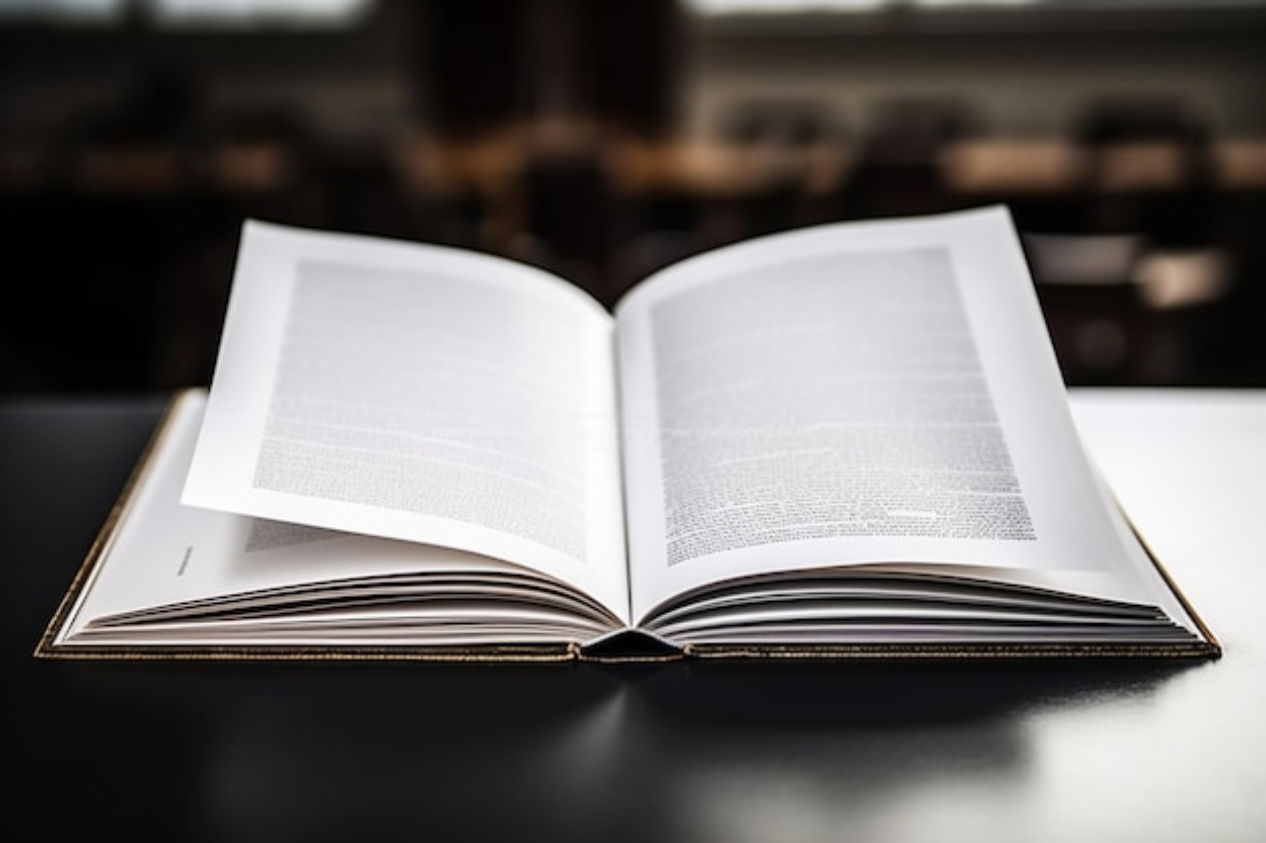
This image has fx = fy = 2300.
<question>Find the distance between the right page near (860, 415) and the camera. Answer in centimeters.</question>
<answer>74</answer>
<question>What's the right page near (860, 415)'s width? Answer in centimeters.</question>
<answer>15</answer>
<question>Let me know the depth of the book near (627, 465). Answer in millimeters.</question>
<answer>750</answer>
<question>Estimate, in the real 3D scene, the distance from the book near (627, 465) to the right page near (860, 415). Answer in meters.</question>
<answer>0.08</answer>
